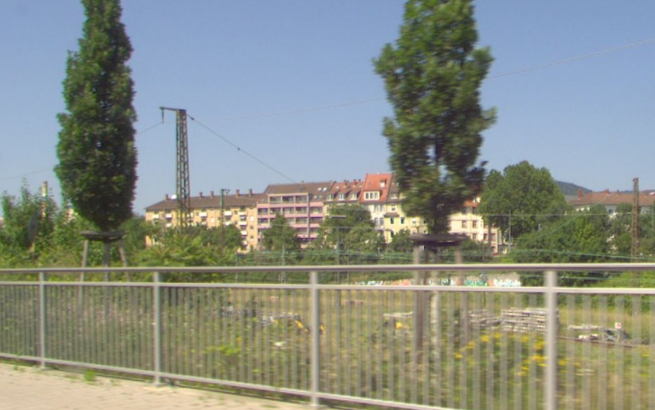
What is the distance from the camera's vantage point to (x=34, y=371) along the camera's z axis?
9802 mm

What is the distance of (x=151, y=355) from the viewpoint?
31.8ft

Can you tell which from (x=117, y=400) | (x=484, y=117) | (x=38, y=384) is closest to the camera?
(x=117, y=400)

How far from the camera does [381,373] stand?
639 centimetres

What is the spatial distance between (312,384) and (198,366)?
5.23 ft

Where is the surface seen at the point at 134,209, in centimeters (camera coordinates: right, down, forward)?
(-337, 10, 1338)

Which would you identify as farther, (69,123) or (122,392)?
(69,123)

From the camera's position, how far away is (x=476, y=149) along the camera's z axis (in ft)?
26.8

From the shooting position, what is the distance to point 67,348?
9.87 meters

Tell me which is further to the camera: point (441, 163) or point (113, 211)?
point (113, 211)

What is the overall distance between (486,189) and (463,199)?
1.18 feet

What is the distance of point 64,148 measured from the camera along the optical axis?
12934 mm

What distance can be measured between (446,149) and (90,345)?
18.5ft

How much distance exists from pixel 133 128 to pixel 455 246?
7.32 meters

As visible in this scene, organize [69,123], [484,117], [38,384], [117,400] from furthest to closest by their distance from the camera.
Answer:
[69,123], [38,384], [484,117], [117,400]

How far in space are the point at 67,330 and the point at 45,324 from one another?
524 millimetres

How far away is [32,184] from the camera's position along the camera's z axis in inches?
1315

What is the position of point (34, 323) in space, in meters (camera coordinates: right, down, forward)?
(-4.03, 1.61, 10.59)

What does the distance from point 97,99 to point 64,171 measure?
130 cm

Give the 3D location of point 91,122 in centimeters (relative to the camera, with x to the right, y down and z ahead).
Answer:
(-389, -130, 1284)

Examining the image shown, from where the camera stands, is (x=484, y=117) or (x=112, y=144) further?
(x=112, y=144)

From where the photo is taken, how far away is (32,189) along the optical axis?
33.6 meters

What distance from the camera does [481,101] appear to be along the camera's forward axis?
323 inches
